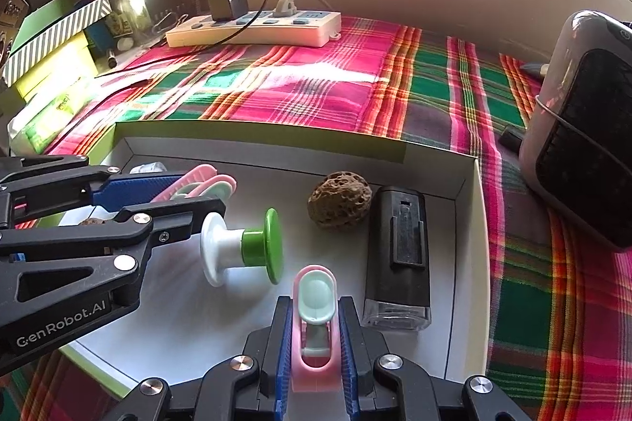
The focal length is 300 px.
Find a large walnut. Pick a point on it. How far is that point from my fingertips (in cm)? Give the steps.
Where the fingertips would meet: pixel (313, 313), depth: about 12.9 cm
Large walnut: pixel (339, 202), depth: about 13.0 cm
Ahead = object depth - fingertip depth = 13.0 - 12.9 = 0.1 cm
Right of the fingertips: about 1.1 cm
Down from the fingertips: about -4.9 cm
Distance = sqrt(ahead^2 + right^2 + down^2) = sqrt(0.1^2 + 1.1^2 + (-4.9)^2) = 5.0 cm
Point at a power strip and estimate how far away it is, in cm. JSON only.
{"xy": [309, 28], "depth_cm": 27.0}
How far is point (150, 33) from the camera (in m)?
0.396
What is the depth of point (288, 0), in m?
0.291
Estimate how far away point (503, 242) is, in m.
0.141
